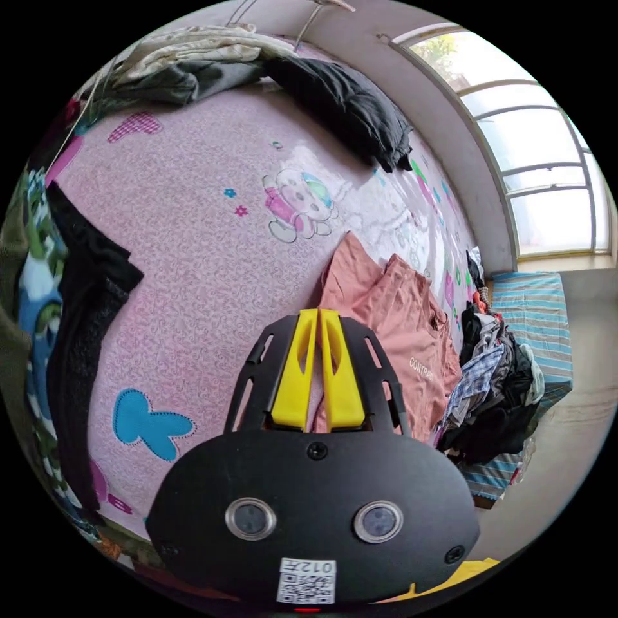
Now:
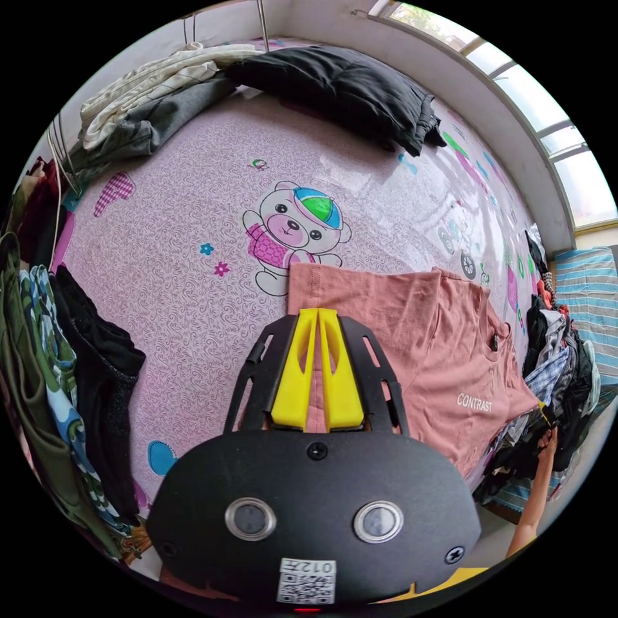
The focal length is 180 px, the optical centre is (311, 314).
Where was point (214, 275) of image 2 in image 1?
[234, 214]
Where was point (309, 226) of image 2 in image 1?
[311, 201]
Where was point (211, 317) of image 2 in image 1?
[226, 247]
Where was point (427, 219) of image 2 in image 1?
[388, 219]
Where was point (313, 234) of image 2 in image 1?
[312, 206]
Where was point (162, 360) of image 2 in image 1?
[163, 282]
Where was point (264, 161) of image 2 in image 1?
[281, 145]
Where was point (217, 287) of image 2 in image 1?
[236, 224]
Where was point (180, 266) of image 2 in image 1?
[203, 200]
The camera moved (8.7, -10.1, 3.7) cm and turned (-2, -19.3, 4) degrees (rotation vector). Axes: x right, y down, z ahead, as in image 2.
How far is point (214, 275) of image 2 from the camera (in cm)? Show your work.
In image 1: (234, 214)
Lens distortion: too large to triangulate
Estimated depth ≈ 21.8 cm
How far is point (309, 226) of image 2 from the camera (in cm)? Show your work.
In image 1: (311, 201)
Lens distortion: too large to triangulate
Estimated depth ≈ 24.7 cm
